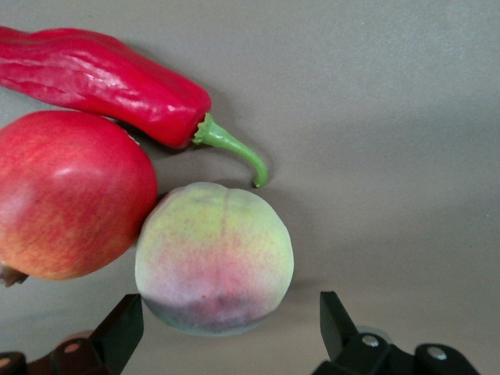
The chili is positioned to the gripper's left.
Relative to where the jaws point in the wrist view, the chili is 12 centimeters up.
